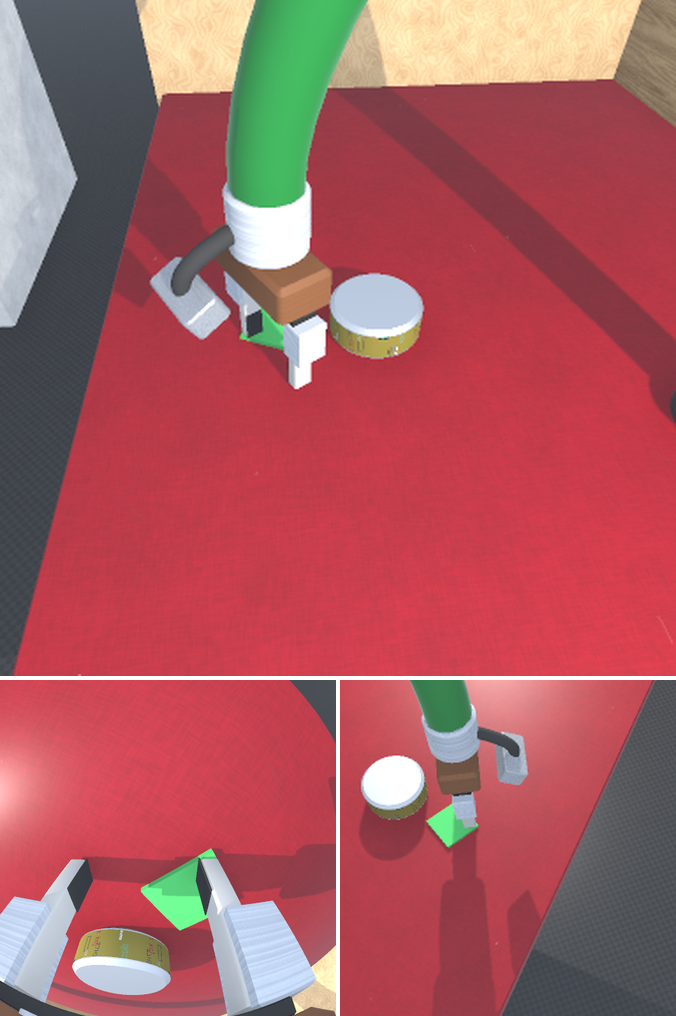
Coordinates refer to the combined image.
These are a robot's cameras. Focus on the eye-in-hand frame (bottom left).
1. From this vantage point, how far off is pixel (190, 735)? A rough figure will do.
Its depth is about 7 centimetres.
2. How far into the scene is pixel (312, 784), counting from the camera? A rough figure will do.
9 centimetres or so.
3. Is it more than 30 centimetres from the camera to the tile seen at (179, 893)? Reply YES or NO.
NO
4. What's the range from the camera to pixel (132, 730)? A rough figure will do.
About 7 centimetres.
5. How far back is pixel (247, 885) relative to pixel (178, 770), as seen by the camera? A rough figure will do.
About 4 centimetres.
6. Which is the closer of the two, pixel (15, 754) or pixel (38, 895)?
Pixel (15, 754) is closest.
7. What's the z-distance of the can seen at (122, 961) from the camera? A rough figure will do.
I'd say 10 centimetres.
